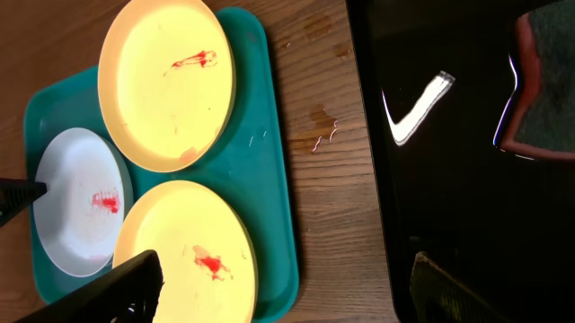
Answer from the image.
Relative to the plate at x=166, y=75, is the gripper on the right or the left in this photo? Right.
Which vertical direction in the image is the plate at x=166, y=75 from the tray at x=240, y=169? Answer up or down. Up.
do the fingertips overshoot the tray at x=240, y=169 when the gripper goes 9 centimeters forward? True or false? False.
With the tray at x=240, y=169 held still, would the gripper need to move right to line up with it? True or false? False.
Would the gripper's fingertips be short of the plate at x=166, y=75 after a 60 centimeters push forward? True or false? False.
